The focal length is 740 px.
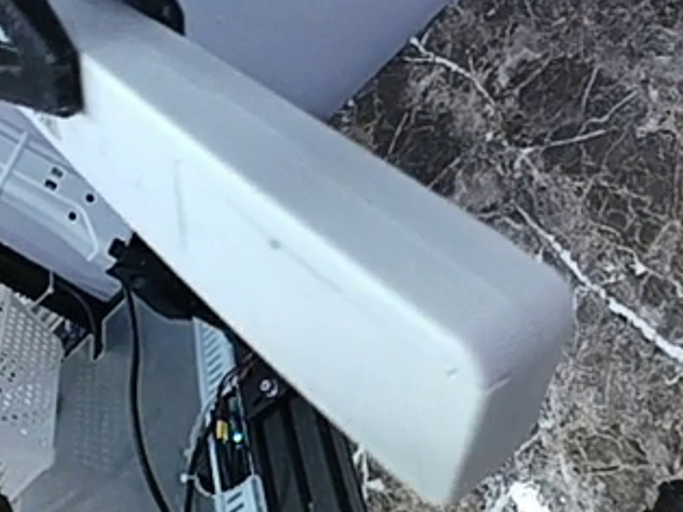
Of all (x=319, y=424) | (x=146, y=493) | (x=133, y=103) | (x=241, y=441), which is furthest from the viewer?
(x=146, y=493)

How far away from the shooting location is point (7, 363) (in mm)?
767

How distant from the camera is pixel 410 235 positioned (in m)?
0.093

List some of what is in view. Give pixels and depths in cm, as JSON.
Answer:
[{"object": "remote", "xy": [306, 241], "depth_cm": 9.4}]

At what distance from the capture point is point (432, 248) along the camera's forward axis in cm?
9.1

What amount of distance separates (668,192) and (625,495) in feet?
0.568

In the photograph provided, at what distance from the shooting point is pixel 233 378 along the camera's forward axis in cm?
59.6

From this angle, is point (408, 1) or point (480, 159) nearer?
point (480, 159)

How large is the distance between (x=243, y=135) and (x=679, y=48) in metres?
0.419

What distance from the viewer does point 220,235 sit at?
111 mm

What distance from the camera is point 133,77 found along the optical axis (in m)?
0.120

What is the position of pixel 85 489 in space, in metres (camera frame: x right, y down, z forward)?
(-0.250, 0.237, 0.688)

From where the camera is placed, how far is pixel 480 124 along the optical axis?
21.56 inches

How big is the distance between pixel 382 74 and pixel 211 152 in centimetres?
59.8

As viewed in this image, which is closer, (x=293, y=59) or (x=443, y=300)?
(x=443, y=300)

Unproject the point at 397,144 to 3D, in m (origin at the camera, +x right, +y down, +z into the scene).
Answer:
(0.047, -0.092, 0.610)

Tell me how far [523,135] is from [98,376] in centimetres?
52.7

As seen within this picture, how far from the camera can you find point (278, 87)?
0.729m
